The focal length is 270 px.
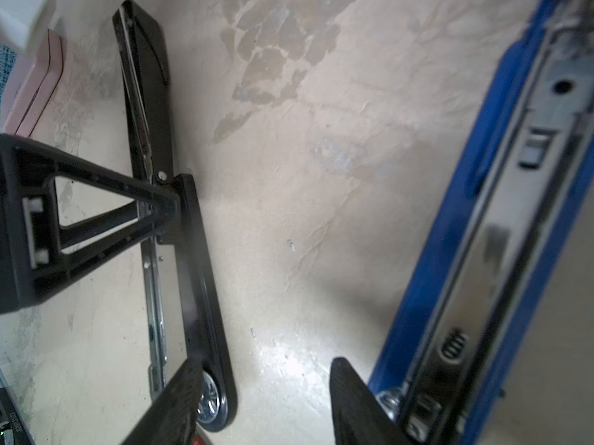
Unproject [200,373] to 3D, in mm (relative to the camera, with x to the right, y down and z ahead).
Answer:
(-35, 51, 92)

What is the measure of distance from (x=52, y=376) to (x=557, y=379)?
437 millimetres

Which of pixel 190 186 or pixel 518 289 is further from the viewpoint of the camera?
pixel 190 186

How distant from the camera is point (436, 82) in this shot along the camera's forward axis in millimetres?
115

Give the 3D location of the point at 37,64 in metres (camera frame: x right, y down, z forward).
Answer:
(-0.318, -0.182, 0.292)

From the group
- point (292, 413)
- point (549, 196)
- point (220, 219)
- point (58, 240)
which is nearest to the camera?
point (549, 196)

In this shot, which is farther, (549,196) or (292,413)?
(292,413)

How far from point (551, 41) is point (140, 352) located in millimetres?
268

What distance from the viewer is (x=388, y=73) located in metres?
0.124

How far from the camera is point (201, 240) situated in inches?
6.63

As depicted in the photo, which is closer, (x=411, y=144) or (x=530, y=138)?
(x=530, y=138)

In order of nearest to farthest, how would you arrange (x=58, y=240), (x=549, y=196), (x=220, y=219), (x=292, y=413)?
(x=549, y=196)
(x=58, y=240)
(x=292, y=413)
(x=220, y=219)

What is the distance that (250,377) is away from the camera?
150 millimetres

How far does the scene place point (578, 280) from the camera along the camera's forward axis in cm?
9.4

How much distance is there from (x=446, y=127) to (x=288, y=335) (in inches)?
4.44

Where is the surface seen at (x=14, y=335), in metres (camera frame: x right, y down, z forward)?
(-0.440, 0.165, 0.363)

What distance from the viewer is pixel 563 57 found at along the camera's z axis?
77 mm

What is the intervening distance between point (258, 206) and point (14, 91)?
0.432m

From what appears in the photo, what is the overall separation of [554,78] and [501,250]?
43mm

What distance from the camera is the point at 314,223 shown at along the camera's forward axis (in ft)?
0.447

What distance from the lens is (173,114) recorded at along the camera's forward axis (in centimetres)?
19.4

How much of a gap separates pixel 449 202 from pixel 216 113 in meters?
0.143

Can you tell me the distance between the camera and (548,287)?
9.7cm
